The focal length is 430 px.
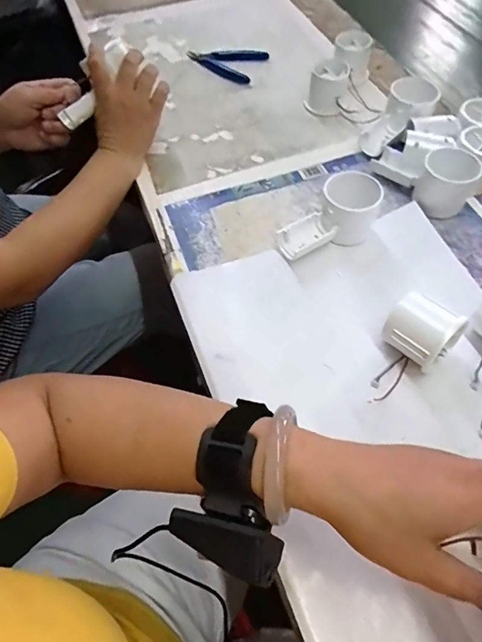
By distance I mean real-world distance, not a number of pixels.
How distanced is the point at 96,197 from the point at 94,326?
198 mm

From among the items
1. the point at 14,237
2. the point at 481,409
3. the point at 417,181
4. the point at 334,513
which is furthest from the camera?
the point at 417,181

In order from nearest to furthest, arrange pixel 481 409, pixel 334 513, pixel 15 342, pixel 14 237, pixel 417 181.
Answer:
pixel 334 513, pixel 481 409, pixel 14 237, pixel 417 181, pixel 15 342

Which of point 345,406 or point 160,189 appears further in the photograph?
point 160,189

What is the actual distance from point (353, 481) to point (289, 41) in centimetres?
67.5

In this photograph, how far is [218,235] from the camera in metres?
0.478

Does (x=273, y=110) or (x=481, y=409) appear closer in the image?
(x=481, y=409)

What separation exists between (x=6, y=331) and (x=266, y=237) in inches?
14.52

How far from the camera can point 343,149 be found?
1.831ft

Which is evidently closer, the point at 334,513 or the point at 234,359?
the point at 334,513

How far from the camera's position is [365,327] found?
0.412m

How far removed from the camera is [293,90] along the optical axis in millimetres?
612

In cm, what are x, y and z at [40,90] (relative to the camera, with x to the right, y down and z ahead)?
(-23.7, -27.2, 50.9)

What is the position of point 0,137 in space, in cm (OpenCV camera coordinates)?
(-29.5, -22.5, 52.7)

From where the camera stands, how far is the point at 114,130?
1.634 ft

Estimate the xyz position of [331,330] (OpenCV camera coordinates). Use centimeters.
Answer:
(8.6, 0.9, 41.0)

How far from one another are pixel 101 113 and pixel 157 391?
35.1 centimetres

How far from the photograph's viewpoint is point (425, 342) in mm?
354

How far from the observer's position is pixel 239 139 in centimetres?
56.9

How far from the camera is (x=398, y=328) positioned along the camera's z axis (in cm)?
37.0

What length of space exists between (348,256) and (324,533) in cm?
27.0

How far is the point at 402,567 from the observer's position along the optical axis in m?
0.222

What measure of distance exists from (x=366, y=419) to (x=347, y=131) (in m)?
0.399
